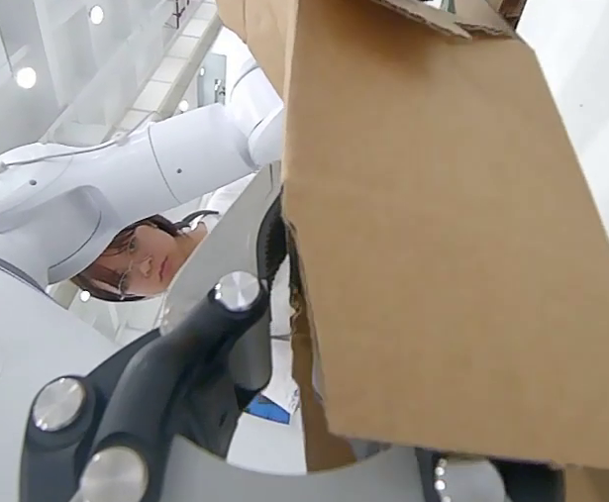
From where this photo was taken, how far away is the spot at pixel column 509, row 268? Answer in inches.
About 3.1 inches.
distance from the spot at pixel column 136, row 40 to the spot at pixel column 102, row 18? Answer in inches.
About 23.3 inches apart.
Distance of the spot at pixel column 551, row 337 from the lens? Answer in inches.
Somewhere near 2.9 inches.
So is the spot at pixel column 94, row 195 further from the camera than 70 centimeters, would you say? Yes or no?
No
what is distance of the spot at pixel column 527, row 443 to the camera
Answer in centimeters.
The spot at pixel column 527, row 443 sits about 6.6 centimeters away.
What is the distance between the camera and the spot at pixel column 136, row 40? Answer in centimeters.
Approximately 553.1 centimeters.
